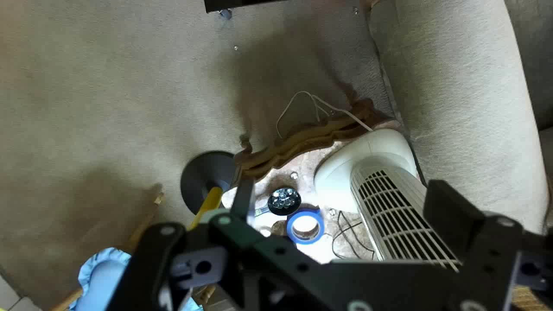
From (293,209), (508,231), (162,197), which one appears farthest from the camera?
(162,197)

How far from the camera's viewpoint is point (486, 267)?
0.279 feet

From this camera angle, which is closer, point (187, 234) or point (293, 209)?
point (187, 234)

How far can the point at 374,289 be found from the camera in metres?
0.083

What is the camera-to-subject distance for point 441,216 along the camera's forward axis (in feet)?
0.471

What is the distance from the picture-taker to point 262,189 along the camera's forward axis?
0.911 meters

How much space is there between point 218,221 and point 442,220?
10.0 centimetres

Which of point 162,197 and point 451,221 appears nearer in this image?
point 451,221

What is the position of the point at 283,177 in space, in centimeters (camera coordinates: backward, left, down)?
(-90.2, -1.5, 5.9)

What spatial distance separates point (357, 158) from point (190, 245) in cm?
74.1

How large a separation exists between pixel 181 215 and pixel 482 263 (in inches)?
60.01

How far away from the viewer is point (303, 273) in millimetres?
82

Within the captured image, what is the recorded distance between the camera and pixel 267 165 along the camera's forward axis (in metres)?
0.951

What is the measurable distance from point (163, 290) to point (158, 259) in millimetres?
12

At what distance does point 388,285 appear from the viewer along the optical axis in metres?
0.087

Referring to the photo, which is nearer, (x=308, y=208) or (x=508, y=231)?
(x=508, y=231)

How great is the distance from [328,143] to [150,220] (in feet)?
3.231

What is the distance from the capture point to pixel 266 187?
2.982 ft

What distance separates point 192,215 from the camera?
1491 millimetres

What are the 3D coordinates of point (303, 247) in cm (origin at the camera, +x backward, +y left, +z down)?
(-95.8, -7.4, 27.3)

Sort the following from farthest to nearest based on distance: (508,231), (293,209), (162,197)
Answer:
1. (162,197)
2. (293,209)
3. (508,231)

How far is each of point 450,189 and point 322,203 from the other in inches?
31.17

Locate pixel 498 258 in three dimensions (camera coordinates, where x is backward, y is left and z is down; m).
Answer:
(-0.089, -0.062, 0.028)
